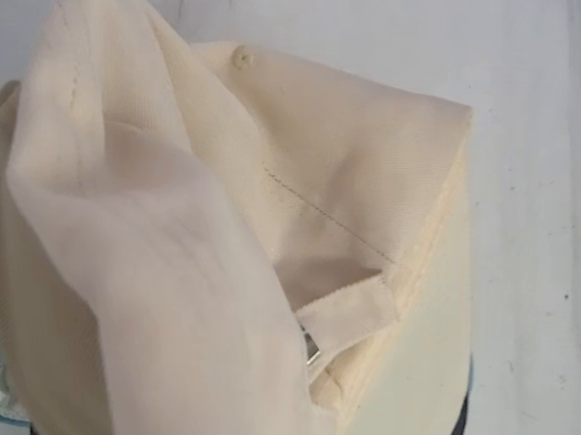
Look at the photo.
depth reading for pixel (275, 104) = 20.9 centimeters
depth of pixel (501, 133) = 43.0 centimeters
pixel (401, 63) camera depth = 42.1 centimeters
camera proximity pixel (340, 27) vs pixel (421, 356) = pixel (421, 356)
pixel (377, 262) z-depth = 20.8 centimeters
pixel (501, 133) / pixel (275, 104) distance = 27.0 centimeters
